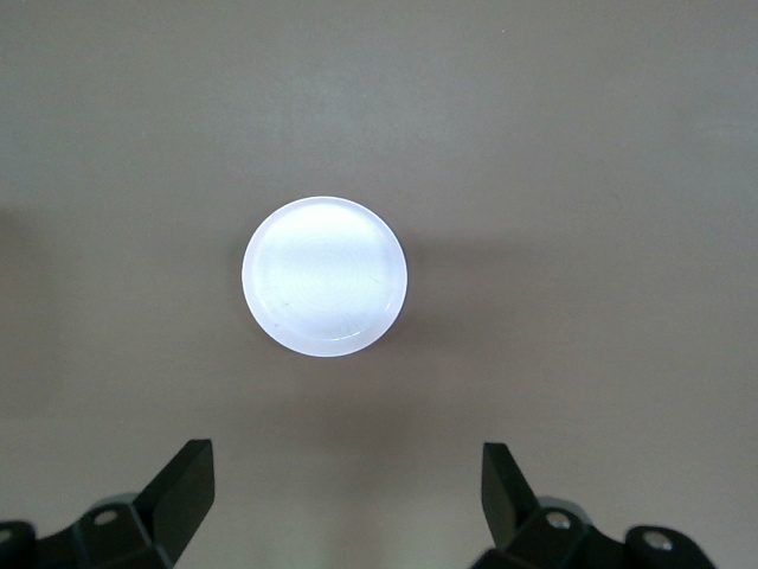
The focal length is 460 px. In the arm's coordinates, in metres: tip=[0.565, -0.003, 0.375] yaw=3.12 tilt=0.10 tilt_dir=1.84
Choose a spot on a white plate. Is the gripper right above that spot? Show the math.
White plate: pixel (325, 273)
Spot straight below the gripper: (359, 270)
Offset right in the picture ≈ -0.039 m
Offset up in the picture ≈ -0.003 m
Picture right, in the arm's axes = (cos(yaw), sin(yaw)) = (cos(3.12), sin(3.12)) = (-1.000, 0.022)
Picture up, in the arm's axes = (-sin(yaw), cos(yaw)) = (-0.022, -1.000)
Move = offset right * picture right + offset up * picture up = -0.039 * (-1.000, 0.022) + (-0.003) * (-0.022, -1.000) = (0.039, 0.002) m
Target = tip + move = (0.565, -0.003) + (0.039, 0.002) = (0.604, -0.001) m
Distance to move = sqrt(0.039^2 + 0.002^2) = 0.039 m
Lined up (within 0.02 m)? 0.039 >= 0.02, so no
